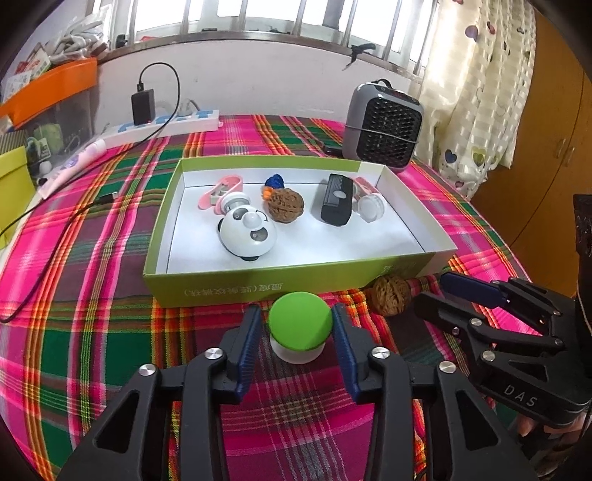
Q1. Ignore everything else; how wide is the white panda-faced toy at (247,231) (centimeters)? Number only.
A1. 3.9

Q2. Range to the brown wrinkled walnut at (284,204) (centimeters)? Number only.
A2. 18.7

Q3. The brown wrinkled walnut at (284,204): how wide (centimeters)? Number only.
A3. 3.1

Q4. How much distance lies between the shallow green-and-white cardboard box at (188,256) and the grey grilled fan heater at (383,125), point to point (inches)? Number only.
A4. 11.3

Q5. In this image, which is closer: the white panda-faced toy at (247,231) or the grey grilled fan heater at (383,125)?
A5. white panda-faced toy

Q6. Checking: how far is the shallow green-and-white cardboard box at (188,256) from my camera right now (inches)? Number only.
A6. 6.3

